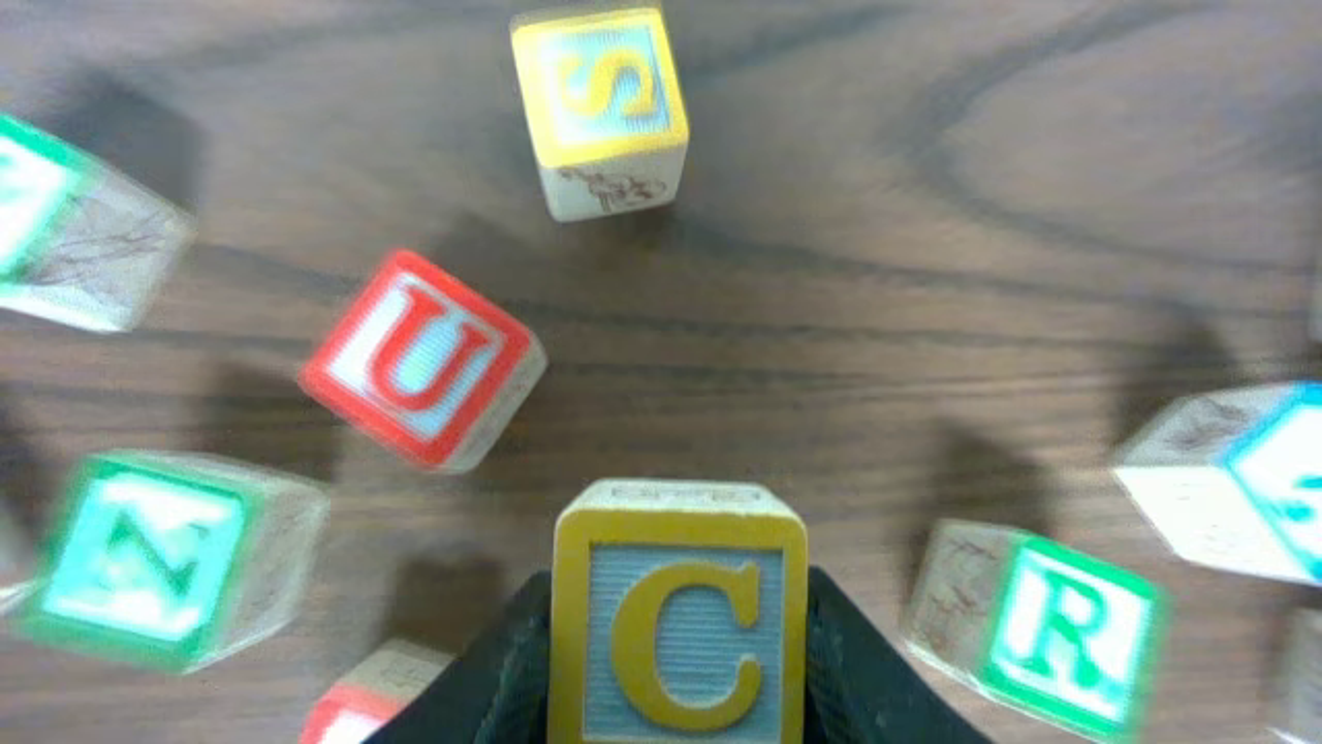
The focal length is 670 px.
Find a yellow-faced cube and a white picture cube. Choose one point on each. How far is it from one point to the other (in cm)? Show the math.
Yellow-faced cube: at (600, 81), depth ≈ 13.0 cm
White picture cube: at (1219, 468), depth ≈ 13.1 cm
Gap across the image ≈ 14.3 cm
Depth gap = 13.1 - 13.0 = 0.1 cm
Distance = √(gap across the image² + depth gap²) = √(14.3² + 0.1²) = 14.3 cm
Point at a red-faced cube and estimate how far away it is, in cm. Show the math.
Position in the image: (428, 364)
Edges: (378, 437), (474, 293)
Apparent size = √((474 - 378)² + (437 - 293)²) = 173 px
Actual size ≈ 3.1 cm
Depth = focal length × actual size / apparent size = 670 × 3.1 / 173 = 12.0 cm
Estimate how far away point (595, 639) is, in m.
0.076
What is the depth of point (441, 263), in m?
0.153
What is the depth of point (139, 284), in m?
0.143
